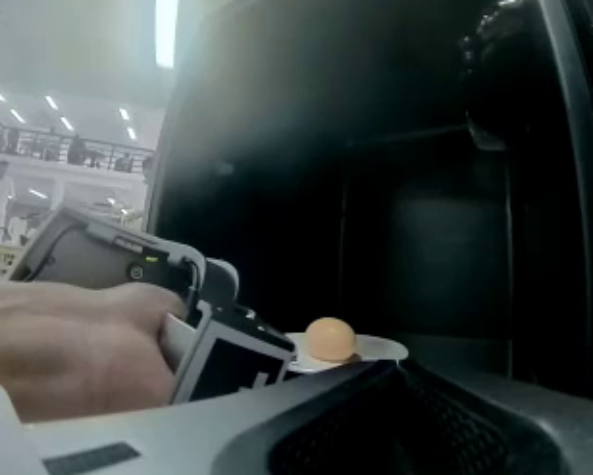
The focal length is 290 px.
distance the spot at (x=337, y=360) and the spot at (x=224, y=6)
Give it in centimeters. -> 38.7
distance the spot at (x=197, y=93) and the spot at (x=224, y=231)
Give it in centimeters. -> 14.5
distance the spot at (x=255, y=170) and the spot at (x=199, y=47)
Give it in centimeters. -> 15.1
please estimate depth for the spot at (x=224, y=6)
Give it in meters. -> 0.284
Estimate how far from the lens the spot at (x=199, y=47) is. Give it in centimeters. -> 29.4
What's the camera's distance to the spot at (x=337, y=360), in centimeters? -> 26.1
